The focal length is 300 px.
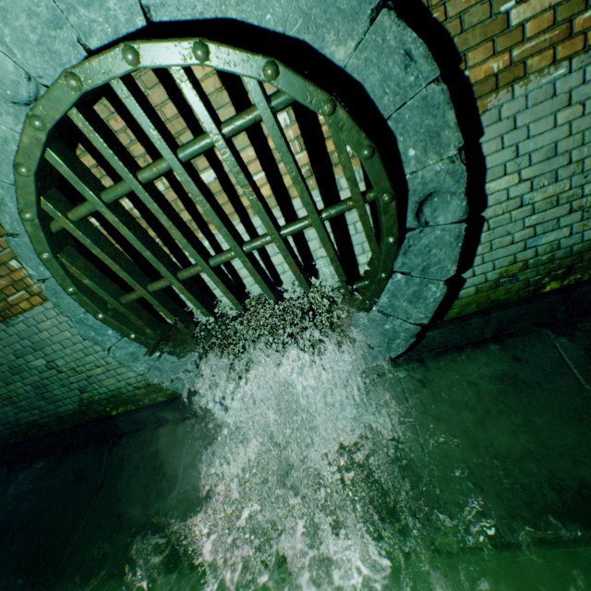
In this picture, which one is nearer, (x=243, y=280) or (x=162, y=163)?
(x=162, y=163)

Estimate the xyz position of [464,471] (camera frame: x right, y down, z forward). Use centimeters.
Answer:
(125, 130, 218)

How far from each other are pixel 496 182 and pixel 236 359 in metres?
2.64

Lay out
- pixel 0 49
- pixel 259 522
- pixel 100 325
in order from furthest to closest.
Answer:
pixel 100 325, pixel 259 522, pixel 0 49

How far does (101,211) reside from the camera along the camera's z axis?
1.90 metres

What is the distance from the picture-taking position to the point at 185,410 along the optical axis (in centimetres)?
356

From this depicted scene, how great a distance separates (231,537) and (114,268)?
2.43 meters

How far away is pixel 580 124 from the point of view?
1924 mm

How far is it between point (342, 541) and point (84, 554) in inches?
108

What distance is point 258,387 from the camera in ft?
9.77

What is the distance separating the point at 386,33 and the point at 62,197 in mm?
2180

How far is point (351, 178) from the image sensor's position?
1792 millimetres

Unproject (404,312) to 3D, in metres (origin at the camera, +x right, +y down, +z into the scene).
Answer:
(0.89, 0.14, 2.41)

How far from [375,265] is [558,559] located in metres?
2.10

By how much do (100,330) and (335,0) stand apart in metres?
3.01

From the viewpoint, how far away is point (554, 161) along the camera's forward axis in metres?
2.04

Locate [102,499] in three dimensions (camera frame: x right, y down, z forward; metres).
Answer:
(-2.24, 2.37, 3.44)

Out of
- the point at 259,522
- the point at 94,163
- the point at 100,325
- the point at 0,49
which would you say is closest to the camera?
the point at 0,49

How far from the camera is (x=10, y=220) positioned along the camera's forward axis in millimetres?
2211

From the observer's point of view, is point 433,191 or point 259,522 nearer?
point 433,191

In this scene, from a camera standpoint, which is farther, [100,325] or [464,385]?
[100,325]

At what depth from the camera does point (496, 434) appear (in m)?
2.26

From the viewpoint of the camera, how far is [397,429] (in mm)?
2576
